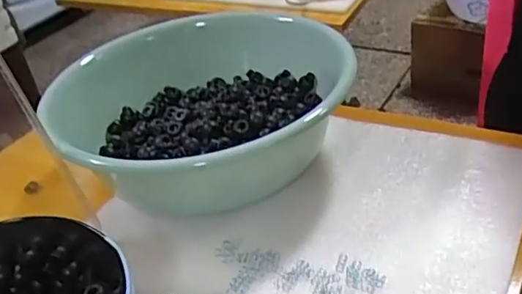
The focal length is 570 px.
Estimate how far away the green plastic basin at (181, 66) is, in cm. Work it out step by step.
Endpoints: (53, 142), (356, 56)
Real size: about 30.7 cm
Size in pixels = sqrt((356 - 53)^2 + (142 - 56)^2) = 315 px
Distance from the camera = focal length * real size / size in pixels = 570 * 30.7 / 315 = 55.6 cm
